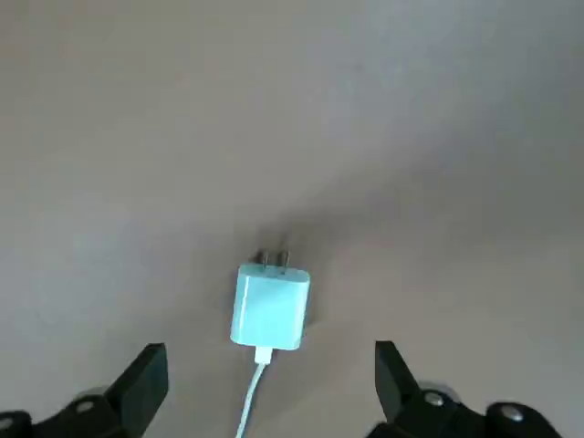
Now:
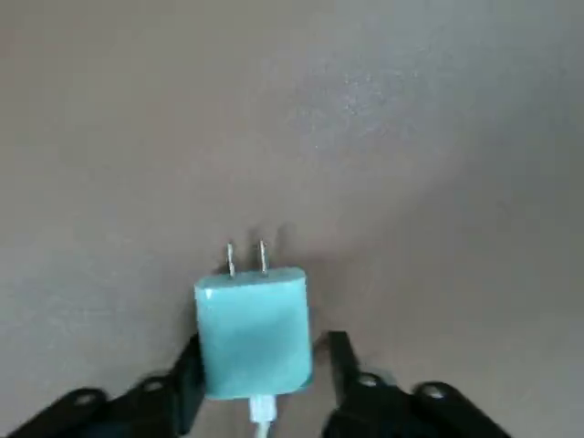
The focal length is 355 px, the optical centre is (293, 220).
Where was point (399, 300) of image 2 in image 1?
[377, 286]
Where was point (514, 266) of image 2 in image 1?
[460, 263]
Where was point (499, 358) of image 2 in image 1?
[447, 325]
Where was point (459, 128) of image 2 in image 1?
[422, 165]
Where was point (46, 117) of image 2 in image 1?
[133, 162]
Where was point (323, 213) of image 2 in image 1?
[324, 227]
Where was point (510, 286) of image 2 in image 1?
[457, 277]
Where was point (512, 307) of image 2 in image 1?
[458, 291]
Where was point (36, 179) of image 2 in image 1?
[127, 204]
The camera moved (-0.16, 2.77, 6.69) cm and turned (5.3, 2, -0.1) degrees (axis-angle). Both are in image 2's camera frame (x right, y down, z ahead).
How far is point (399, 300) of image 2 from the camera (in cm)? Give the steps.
Same point in image 1: (377, 286)
Lens distortion: small
With the camera's turn undone = (377, 286) rotated by (-5.3, -2, 0.1) degrees = (366, 320)
Parallax in x = 366 − 399 = -33 px
Pixels from centre = 366 − 293 = 73 px
Depth = (focal length × move right − pixels from centre × move ahead) ÷ parallax = (355 × (-0.16) − 73 × 6.69) ÷ (-33) = (-56.8 − 488.37) ÷ (-33) = -545.17 ÷ (-33) = 16.5 cm
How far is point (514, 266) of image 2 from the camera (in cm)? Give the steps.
Same point in image 1: (460, 263)
Lens distortion: small
With the camera's turn undone = (460, 263) rotated by (-5.3, -2, 0.1) degrees = (447, 296)
Parallax in x = 447 − 514 = -67 px
Pixels from centre = 447 − 293 = 154 px
Depth = (focal length × move right − pixels from centre × move ahead) ÷ parallax = (355 × (-0.16) − 154 × 6.69) ÷ (-67) = (-56.8 − 1030.26) ÷ (-67) = -1087.06 ÷ (-67) = 16.2 cm
